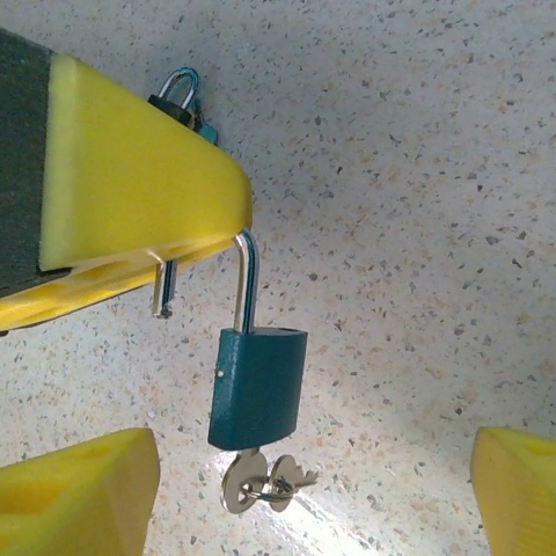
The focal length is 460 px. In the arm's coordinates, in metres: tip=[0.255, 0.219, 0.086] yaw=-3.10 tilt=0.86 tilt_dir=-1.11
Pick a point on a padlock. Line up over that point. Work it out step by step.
Padlock: pixel (261, 361)
Spot straight below the gripper: (407, 440)
Error right in the image ≈ -0.008 m
Error up in the image ≈ 0.017 m
Image right, in the arm's axes = (cos(yaw), sin(yaw)) = (cos(-3.10), sin(-3.10)) = (-0.999, -0.042)
Image up, in the arm's axes = (-sin(yaw), cos(yaw)) = (0.042, -0.999)
Move = error right × image right + error up × image up = -0.008 × (-0.999, -0.042) + 0.017 × (0.042, -0.999) = (0.009, -0.017) m
Goal = tip + move = (0.255, 0.219) + (0.009, -0.017) = (0.264, 0.202) m
Length of the move = √(0.009² + (-0.017)²) = 0.019 m
Lined up to begin with (within 0.02 m)? 0.019 < 0.02, so yes
